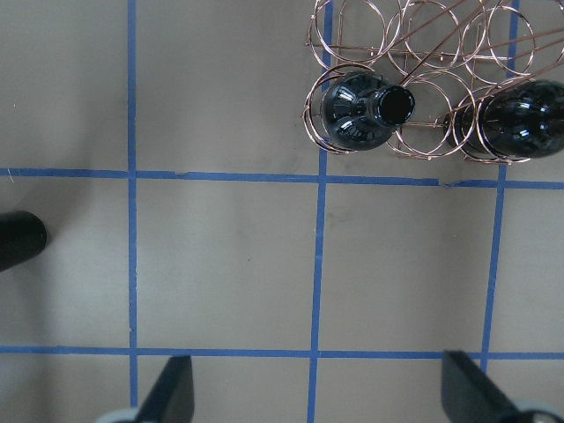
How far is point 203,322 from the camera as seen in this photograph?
0.547 meters

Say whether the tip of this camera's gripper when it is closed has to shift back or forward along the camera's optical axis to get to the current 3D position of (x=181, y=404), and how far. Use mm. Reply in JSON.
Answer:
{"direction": "back", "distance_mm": 31}

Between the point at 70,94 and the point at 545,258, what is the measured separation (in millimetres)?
655

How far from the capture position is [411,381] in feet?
1.850

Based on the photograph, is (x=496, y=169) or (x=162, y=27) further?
(x=496, y=169)

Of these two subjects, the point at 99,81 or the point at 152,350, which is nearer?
the point at 99,81

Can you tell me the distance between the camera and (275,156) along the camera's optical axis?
523 millimetres

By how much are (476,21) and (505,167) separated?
18.9 cm

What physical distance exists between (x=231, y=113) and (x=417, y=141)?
0.240 m

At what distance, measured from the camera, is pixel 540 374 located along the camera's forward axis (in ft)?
1.864

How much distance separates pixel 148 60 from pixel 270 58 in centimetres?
15.1

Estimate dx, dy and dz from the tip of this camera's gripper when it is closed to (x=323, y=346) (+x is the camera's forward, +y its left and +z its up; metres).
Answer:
(0.395, -0.039, -0.128)

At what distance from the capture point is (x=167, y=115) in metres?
0.513

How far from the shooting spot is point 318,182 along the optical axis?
52.8 centimetres

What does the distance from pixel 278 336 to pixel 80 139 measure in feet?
1.190

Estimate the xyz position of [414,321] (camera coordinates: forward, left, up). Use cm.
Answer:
(55.4, -17.3, -15.3)

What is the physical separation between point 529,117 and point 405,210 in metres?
0.202

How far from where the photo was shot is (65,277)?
0.536 meters

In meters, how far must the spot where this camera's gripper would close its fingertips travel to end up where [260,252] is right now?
0.380

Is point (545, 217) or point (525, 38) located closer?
point (525, 38)

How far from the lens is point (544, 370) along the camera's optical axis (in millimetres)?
568

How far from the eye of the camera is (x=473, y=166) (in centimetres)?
53.1

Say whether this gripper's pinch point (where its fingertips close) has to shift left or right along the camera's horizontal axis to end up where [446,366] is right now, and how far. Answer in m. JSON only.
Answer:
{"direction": "right", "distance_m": 0.045}

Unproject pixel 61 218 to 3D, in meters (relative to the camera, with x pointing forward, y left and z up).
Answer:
(0.526, 0.292, -0.012)

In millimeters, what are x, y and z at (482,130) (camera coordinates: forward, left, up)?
(415, -199, 80)
